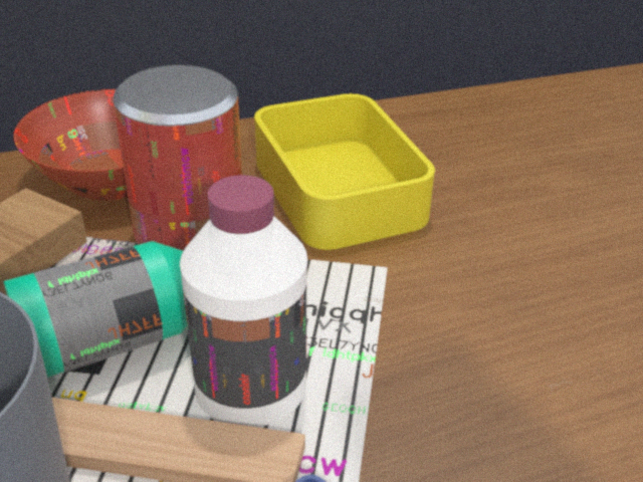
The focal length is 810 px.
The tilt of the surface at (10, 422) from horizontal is 89°.
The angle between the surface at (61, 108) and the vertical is 24°.
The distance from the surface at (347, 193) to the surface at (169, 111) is 128 mm.
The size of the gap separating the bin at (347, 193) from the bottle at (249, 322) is 100 mm.
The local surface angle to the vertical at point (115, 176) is 25°.
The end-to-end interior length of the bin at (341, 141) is 128 mm.
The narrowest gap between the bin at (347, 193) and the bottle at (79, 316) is 76 mm.
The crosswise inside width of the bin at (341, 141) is 90 mm.
